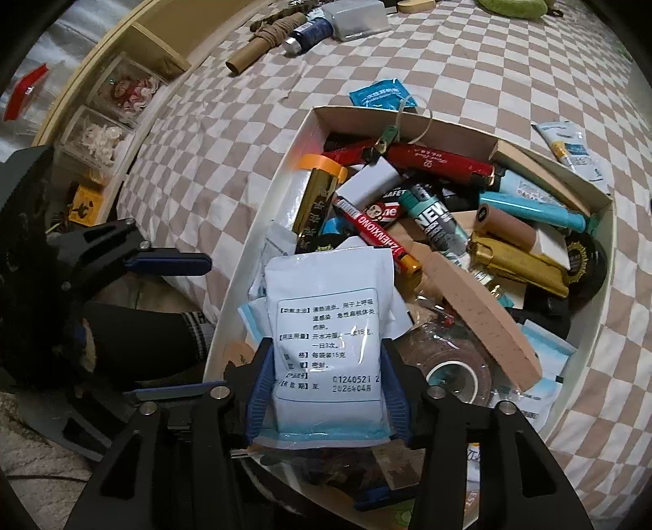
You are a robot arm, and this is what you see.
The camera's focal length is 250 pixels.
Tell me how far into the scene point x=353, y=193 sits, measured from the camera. 7.1 inches.
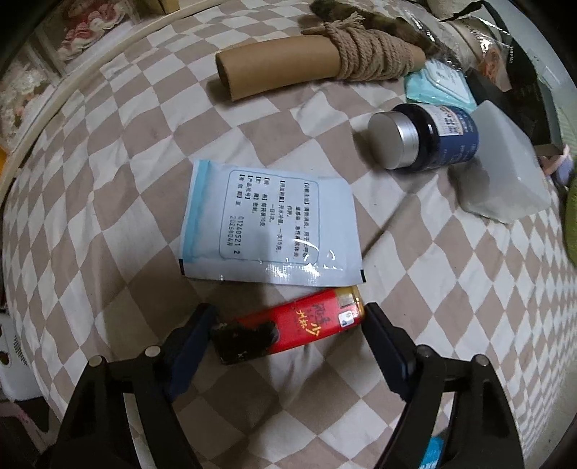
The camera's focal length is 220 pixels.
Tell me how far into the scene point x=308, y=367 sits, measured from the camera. 4.2 inches.
